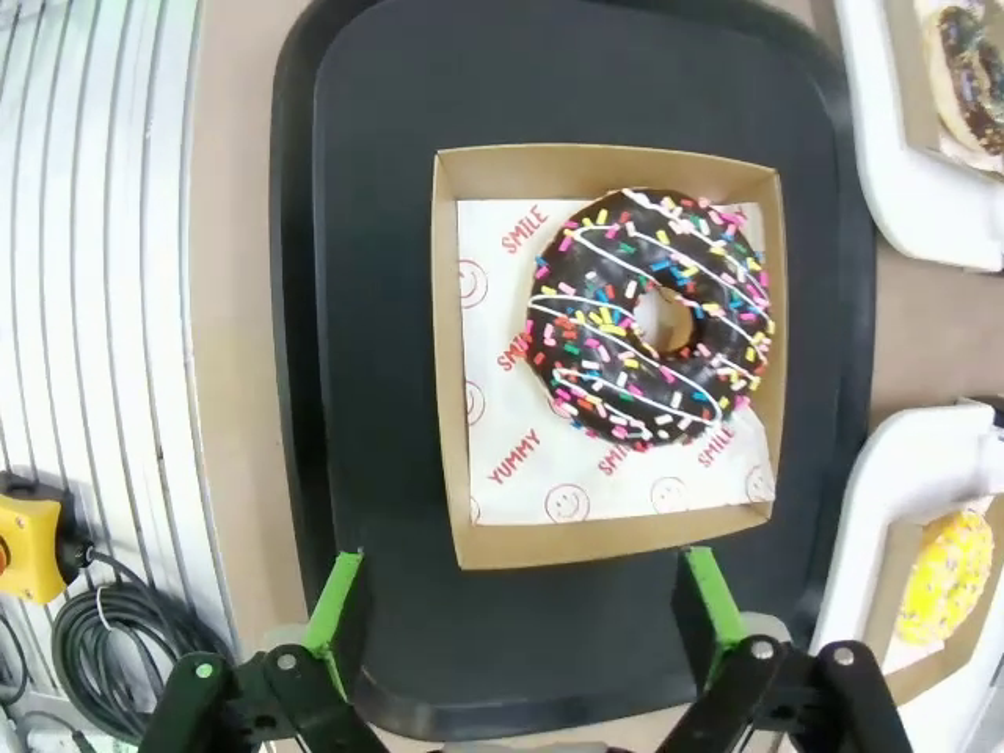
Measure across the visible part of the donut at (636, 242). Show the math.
Physical size ≈ 8.6 cm
Edge pixels: (622, 443), (679, 192)
Apparent size = sqrt((679 - 622)^2 + (443 - 192)^2) = 257 px
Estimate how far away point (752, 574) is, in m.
0.216
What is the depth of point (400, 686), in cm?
22.0
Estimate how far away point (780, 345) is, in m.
0.197
